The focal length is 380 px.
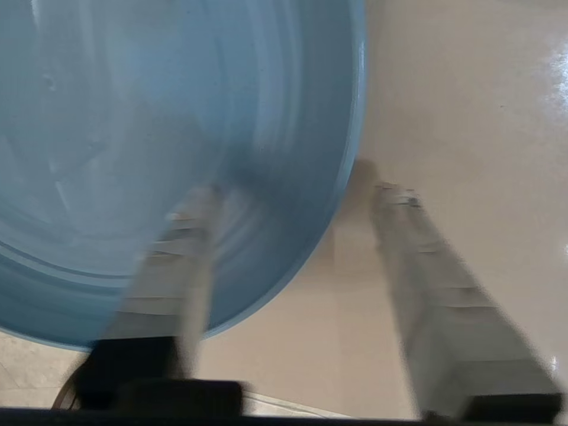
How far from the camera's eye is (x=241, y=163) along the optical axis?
0.420ft

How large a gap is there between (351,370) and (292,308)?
37mm

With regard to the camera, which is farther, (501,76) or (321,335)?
(321,335)

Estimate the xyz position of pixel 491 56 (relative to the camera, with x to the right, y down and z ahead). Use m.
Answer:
(0.053, -0.040, 0.098)

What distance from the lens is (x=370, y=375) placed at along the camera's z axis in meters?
0.153

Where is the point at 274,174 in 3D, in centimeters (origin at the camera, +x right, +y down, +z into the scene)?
(-0.3, -1.2, 12.2)

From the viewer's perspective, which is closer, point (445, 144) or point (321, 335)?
point (445, 144)

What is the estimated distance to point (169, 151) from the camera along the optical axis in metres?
0.134

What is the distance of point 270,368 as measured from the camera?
159mm

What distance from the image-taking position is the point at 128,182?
14.1 centimetres

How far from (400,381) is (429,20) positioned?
0.130 m

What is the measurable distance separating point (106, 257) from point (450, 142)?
0.434 feet

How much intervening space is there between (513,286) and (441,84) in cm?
7.2

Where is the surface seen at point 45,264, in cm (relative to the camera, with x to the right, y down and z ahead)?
(-9.8, 2.1, 14.9)

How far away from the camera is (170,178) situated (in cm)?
13.9

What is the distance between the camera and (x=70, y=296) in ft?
0.491

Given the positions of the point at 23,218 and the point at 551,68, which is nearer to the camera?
the point at 551,68

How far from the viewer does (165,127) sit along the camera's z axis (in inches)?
5.11

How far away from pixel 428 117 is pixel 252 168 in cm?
5.6

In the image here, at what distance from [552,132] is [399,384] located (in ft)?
0.353

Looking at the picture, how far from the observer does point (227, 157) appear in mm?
129
